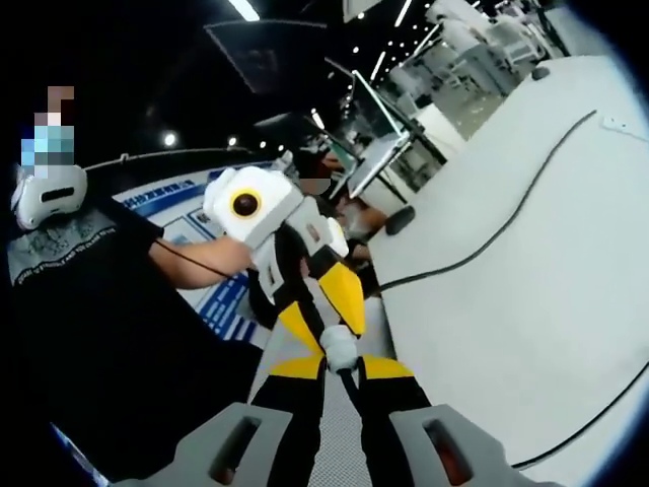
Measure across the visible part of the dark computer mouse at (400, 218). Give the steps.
Physical span ≈ 9.6 cm
Endpoints: (385, 232), (413, 208)
Span in the image = √((413 − 385)² + (232 − 208)²) = 37 px
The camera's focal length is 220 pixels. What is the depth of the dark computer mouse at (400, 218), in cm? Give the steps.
Depth = focal length × physical span / span in the image = 220 × 9.6 / 37 = 57.1 cm
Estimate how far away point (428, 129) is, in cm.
154.2
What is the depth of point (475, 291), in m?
0.241
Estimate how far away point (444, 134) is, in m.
1.563
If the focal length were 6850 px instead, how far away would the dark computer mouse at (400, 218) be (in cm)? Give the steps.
Depth = focal length × physical span / span in the image = 6850 × 9.6 / 37 = 1777.3 cm
